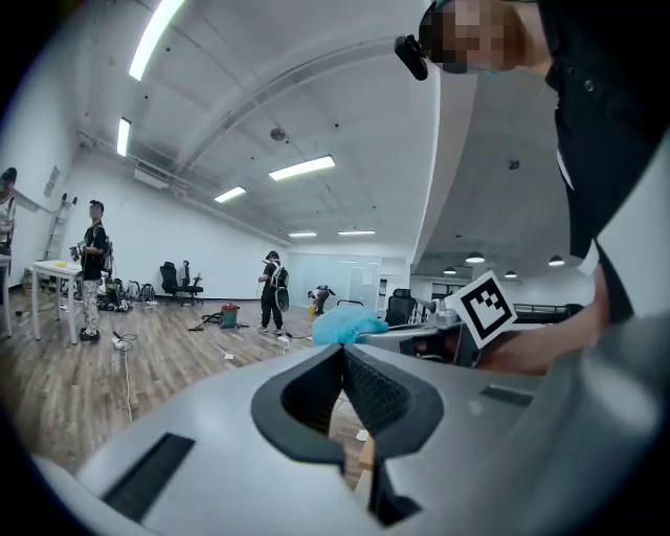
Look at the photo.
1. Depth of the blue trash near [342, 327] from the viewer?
0.21 metres
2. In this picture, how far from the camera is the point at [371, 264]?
5.95 metres
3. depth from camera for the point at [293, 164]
2.21 metres
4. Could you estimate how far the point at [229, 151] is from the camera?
2.65 metres
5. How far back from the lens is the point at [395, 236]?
5.82 metres
